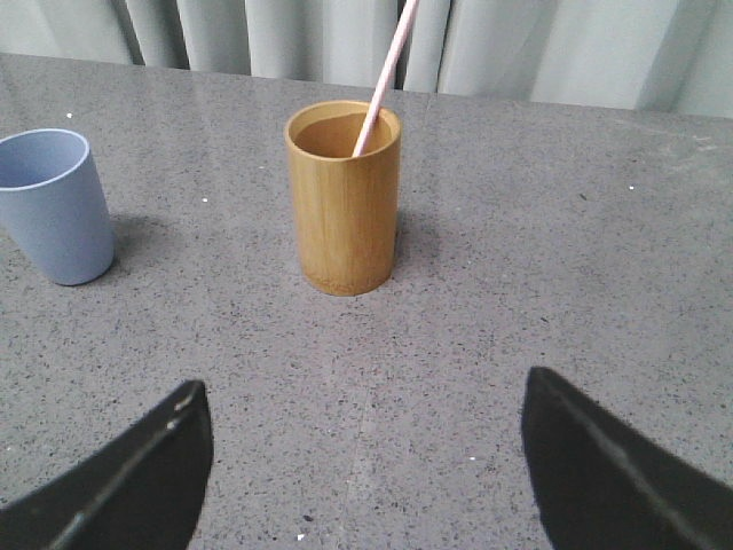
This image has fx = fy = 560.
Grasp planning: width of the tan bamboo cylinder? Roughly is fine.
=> Roughly 8cm.
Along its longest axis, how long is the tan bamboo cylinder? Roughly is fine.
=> 15cm, roughly.
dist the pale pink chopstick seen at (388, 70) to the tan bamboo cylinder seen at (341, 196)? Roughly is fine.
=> Around 10cm, point to point.
